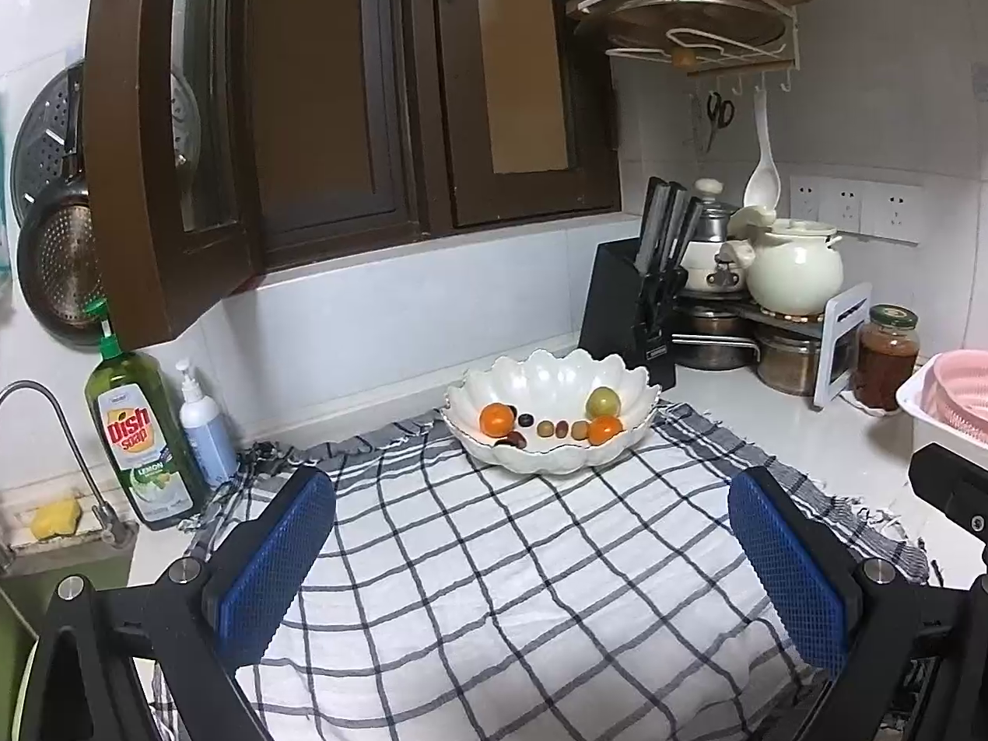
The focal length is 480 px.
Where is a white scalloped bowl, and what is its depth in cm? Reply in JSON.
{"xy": [547, 386], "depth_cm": 72.9}
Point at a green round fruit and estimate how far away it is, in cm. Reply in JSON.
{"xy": [604, 403], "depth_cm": 63.1}
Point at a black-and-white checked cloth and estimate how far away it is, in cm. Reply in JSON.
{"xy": [491, 638], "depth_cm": 33.4}
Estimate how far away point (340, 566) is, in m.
0.418
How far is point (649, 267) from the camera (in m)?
0.639
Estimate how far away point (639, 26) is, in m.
0.555
